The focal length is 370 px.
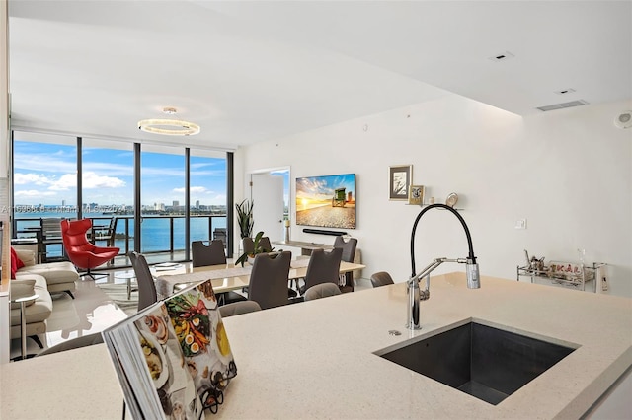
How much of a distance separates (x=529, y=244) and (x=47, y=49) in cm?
522

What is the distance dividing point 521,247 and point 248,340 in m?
3.81

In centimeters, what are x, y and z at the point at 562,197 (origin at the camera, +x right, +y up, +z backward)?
(254, 13, -385)

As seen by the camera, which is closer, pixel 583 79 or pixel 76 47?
pixel 583 79

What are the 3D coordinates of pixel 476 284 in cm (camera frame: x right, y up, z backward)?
(57, -26, -132)

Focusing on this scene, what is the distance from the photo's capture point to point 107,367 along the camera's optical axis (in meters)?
1.10

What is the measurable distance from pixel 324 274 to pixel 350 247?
1.29 meters

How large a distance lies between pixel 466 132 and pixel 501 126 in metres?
0.42

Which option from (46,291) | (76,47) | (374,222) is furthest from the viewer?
(374,222)

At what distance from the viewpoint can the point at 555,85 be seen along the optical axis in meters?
2.98

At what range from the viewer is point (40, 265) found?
5.50 meters

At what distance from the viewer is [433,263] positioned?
1.44 m

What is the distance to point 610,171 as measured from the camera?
11.6 ft

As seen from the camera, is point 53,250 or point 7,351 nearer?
point 7,351

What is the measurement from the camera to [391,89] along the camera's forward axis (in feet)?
15.0

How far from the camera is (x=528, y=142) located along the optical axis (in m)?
4.08

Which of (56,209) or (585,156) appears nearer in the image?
(585,156)

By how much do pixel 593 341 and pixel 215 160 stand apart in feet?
28.2

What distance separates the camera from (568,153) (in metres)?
3.79

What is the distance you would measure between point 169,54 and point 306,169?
12.7ft

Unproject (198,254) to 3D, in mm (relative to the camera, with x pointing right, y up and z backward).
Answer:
(-1327, -510, -4234)

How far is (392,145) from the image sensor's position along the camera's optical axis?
18.2ft

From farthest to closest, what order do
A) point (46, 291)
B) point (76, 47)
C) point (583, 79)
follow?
1. point (46, 291)
2. point (76, 47)
3. point (583, 79)
